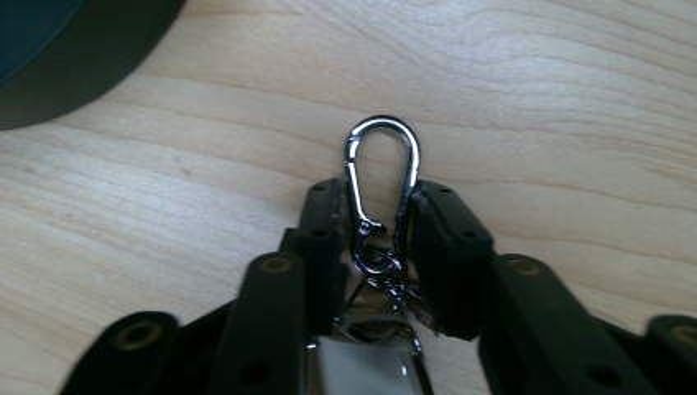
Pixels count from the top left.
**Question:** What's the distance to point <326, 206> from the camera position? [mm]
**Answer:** 81 millimeters

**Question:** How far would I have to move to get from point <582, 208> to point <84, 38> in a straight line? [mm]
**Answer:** 139 millimeters

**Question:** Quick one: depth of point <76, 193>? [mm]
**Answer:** 107 millimeters

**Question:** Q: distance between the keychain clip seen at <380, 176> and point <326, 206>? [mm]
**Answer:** 29 millimeters

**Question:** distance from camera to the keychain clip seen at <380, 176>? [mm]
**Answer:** 105 millimeters

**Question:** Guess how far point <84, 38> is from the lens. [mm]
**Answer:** 77 millimeters

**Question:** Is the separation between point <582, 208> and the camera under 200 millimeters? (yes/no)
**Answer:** yes

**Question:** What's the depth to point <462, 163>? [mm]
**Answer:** 107 millimeters

